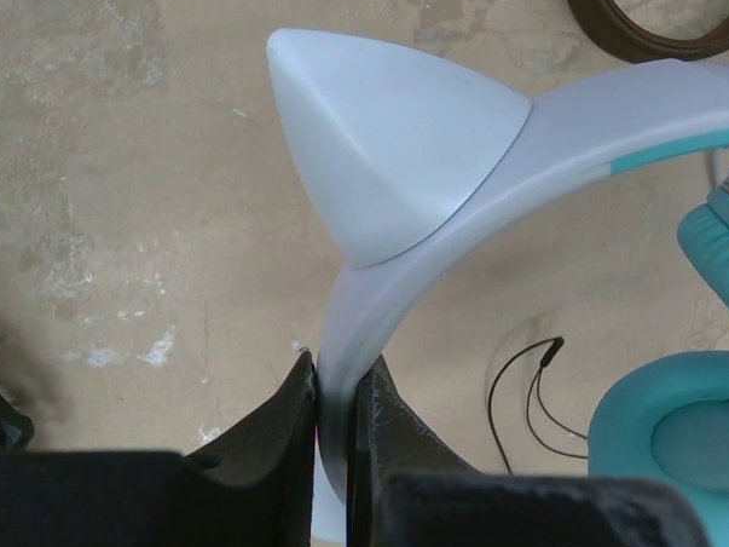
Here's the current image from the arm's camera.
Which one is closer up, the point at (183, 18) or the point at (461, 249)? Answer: point at (461, 249)
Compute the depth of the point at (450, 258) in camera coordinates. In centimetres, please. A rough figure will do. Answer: 10
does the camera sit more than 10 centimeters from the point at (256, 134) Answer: Yes.
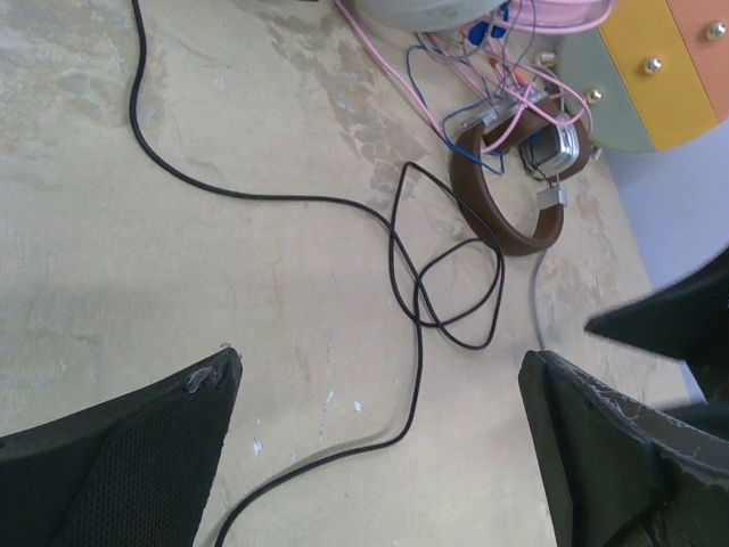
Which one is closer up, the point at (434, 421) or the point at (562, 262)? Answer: point at (434, 421)
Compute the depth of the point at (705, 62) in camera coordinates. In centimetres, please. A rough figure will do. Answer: 56
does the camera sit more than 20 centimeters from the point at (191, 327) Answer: Yes.
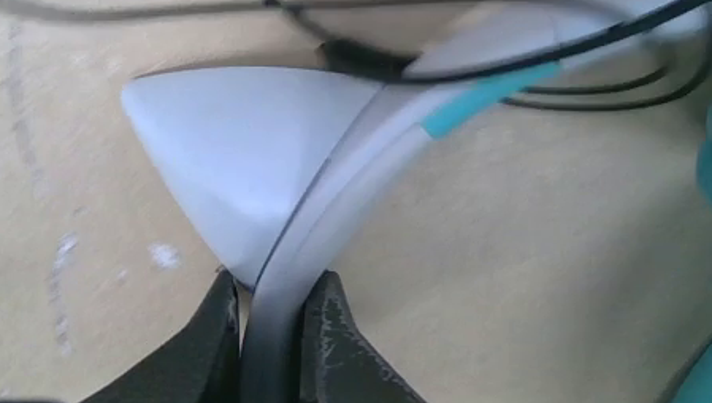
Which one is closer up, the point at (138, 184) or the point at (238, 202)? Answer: point at (238, 202)
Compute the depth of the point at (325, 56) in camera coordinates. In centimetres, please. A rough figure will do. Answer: 13
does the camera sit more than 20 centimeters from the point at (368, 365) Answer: No.
